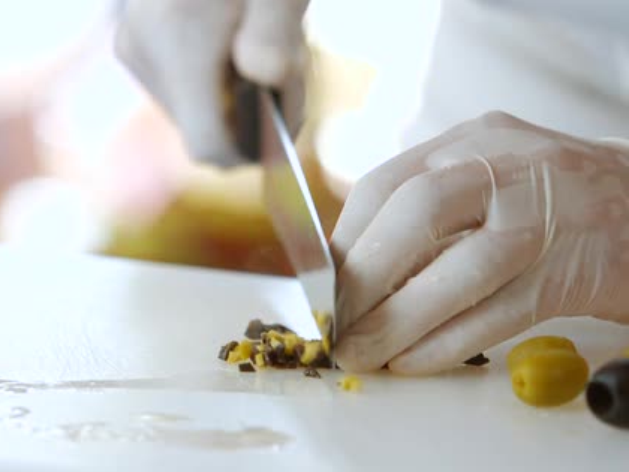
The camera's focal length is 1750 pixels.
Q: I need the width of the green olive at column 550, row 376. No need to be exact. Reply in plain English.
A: Edge to edge, the green olive at column 550, row 376 spans 23 mm.
